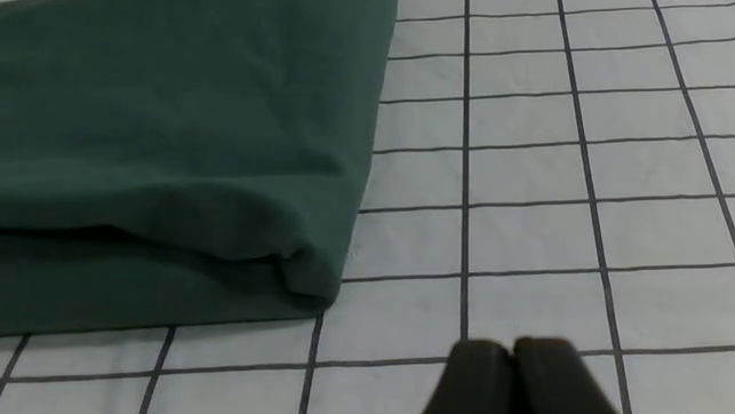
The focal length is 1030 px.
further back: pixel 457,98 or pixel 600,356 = pixel 457,98
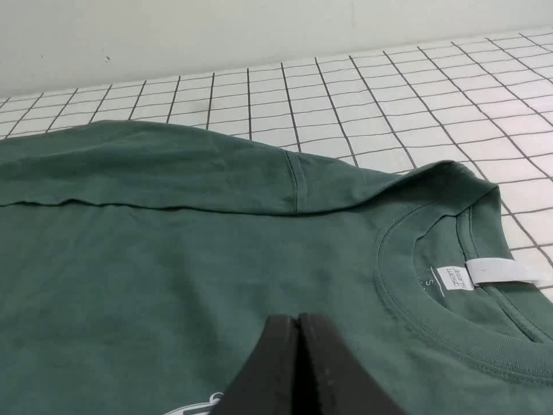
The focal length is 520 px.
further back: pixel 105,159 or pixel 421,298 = pixel 105,159
